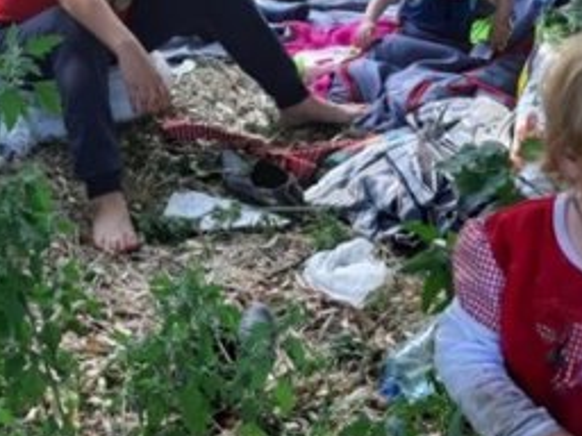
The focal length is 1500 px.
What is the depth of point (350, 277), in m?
3.514
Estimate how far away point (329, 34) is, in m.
5.168
